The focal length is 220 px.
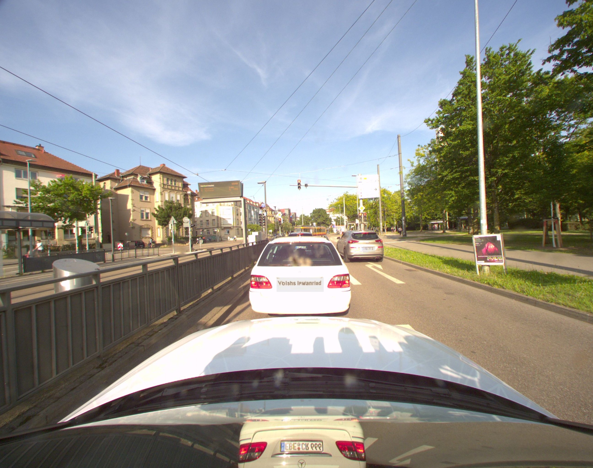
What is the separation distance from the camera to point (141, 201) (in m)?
45.6

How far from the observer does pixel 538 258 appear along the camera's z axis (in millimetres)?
8252

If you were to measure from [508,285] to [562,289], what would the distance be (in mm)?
847

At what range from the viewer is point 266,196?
14.1 metres

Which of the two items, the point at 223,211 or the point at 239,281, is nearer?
the point at 239,281

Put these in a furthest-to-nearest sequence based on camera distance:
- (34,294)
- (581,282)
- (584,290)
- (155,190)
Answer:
(155,190), (34,294), (581,282), (584,290)

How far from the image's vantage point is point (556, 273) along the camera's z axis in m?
5.86

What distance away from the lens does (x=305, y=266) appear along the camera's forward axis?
349 cm

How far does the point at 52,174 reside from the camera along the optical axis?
34.1 meters

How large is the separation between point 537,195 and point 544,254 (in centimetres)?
392

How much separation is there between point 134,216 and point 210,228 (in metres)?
32.1

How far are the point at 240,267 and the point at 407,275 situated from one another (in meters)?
5.69

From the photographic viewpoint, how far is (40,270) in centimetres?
1166

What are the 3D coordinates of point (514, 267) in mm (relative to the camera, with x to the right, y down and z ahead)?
(6165, 999, 6409)

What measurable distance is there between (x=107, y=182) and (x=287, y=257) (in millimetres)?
57603

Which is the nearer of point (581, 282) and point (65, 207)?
point (581, 282)

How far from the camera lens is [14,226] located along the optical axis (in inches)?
370

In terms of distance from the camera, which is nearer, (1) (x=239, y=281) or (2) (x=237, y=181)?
(1) (x=239, y=281)

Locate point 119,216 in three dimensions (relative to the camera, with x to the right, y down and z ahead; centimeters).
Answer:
(-3712, -320, 4551)

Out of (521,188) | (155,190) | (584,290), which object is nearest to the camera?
(584,290)

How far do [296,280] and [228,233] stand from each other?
76.7 metres

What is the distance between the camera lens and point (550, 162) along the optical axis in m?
11.0

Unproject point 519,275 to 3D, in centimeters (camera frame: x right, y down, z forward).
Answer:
(589, 112, 596)
